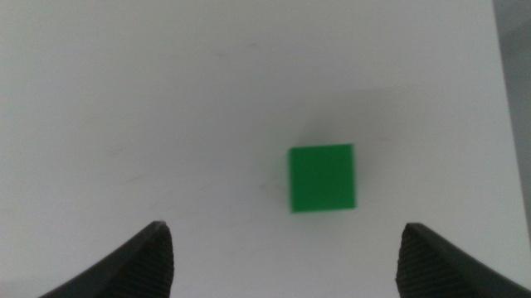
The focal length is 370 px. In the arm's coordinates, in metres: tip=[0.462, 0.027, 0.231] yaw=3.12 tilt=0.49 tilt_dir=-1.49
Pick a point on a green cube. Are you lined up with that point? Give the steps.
Green cube: pixel (322, 179)
Where the gripper would land: (288, 217)
Error right in the picture: about 0.029 m
Error up in the picture: about 0.034 m
Picture right, in the arm's axes = (cos(yaw), sin(yaw)) = (cos(3.12), sin(3.12)) = (-1.000, 0.022)
Picture up, in the arm's axes = (-sin(yaw), cos(yaw)) = (-0.022, -1.000)
Move = error right * picture right + error up * picture up = 0.029 * (-1.000, 0.022) + 0.034 * (-0.022, -1.000) = (-0.030, -0.033) m
New position = tip + move = (0.462, 0.027) + (-0.030, -0.033) = (0.432, -0.006) m
Distance to move = sqrt((-0.030)^2 + (-0.033)^2) = 0.045 m
Lined up (within 0.02 m)? 0.045 >= 0.02, so no
